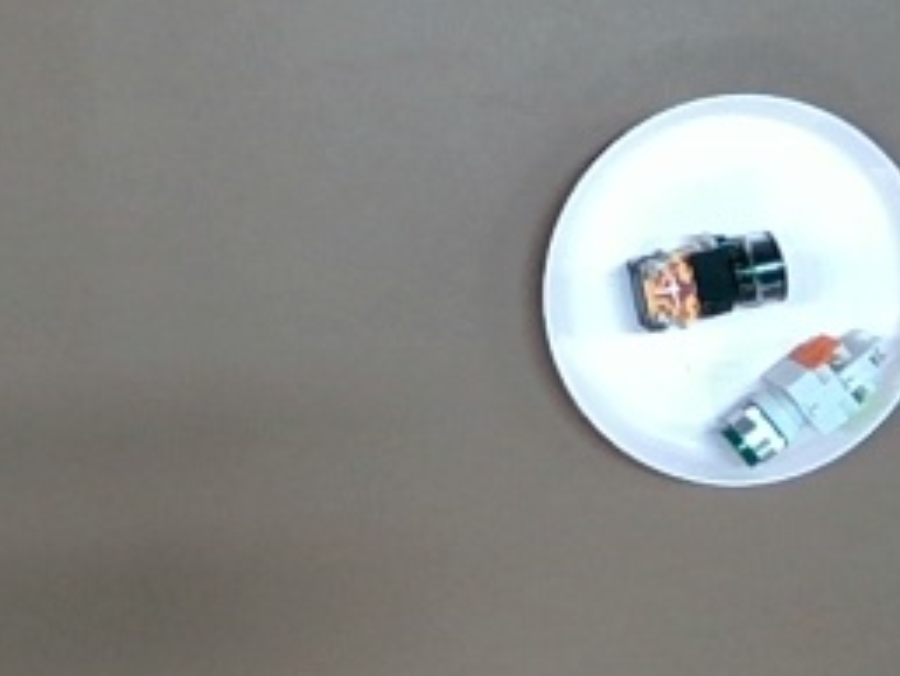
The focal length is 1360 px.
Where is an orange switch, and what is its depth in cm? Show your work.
Pixel: (814, 397)
Edge pixels: (741, 452), (875, 340)
Span in the image = √((875 - 741)² + (452 - 340)²) = 175 px
Real span ≈ 8.1 cm
Depth = focal length × real span / span in the image = 1360 × 8.1 / 175 = 62.9 cm
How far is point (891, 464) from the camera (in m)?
0.66
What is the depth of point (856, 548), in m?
0.66
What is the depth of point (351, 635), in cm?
67.1
